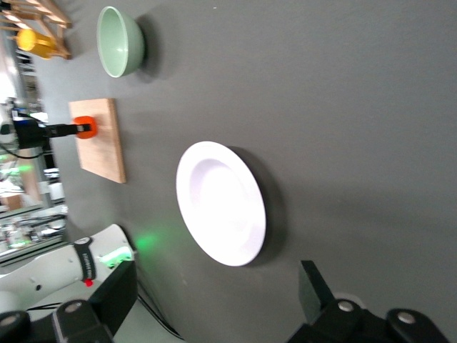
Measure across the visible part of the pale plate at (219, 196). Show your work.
Actual size ≈ 21.5 cm
Edge pixels: (193, 144), (248, 262)
Size in pixels = sqrt((248 - 193)^2 + (262 - 144)^2) = 130 px
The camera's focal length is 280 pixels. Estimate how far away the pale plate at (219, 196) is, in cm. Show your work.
Depth = focal length * actual size / size in pixels = 280 * 21.5 / 130 = 46.3 cm
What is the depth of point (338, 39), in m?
0.31
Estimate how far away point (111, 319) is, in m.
0.12
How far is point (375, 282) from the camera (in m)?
0.34
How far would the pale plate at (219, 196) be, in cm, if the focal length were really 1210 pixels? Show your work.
Depth = focal length * actual size / size in pixels = 1210 * 21.5 / 130 = 200.1 cm
